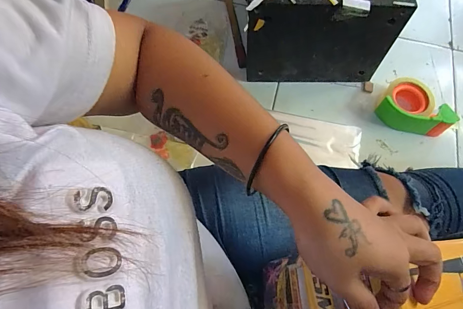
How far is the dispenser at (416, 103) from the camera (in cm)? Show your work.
Opposite edges: (386, 88), (441, 134)
Physical size ≈ 15.2 cm
Size in the image = √((441 − 386)² + (134 − 88)²) = 72 px
Focal length ≈ 290 px
Distance from the camera = focal length × physical size / size in the image = 290 × 15.2 / 72 = 61.2 cm
